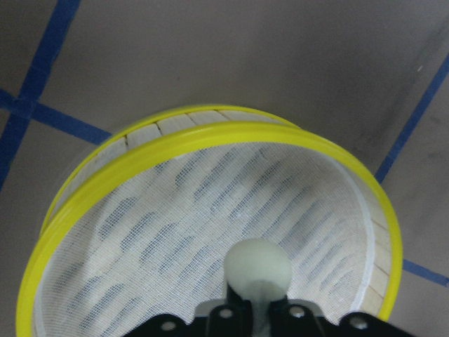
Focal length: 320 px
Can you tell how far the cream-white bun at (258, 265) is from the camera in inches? 5.4
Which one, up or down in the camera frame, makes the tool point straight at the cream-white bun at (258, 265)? up
